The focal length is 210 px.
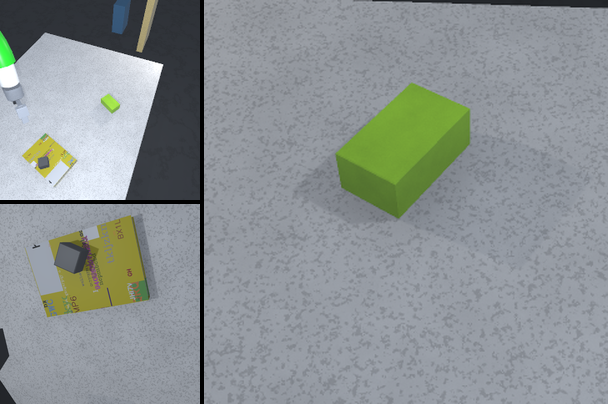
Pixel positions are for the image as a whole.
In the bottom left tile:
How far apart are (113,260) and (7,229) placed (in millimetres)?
201

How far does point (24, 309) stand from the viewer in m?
0.414

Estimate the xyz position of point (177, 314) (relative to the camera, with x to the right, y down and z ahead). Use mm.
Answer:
(122, 16, 329)

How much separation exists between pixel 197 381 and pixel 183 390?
2.9cm

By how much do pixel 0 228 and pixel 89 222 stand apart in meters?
0.164

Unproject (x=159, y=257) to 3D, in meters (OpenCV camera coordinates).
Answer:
(0.088, -0.069, 0.314)

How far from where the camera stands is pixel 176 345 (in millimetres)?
344

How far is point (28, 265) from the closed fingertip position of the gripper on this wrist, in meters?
0.313

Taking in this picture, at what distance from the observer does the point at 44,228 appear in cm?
35.6

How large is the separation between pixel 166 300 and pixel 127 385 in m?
0.177

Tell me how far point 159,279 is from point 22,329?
0.922ft

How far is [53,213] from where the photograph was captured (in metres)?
0.344

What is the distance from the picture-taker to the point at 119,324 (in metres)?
0.364

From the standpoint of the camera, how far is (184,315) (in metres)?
0.327

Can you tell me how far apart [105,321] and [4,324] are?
0.701 ft

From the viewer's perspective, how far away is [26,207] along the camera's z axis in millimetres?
355

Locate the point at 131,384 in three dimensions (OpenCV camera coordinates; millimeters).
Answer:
(59, 148, 390)

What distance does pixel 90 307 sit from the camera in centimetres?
34.6

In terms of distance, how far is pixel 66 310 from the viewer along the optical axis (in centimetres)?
36.1
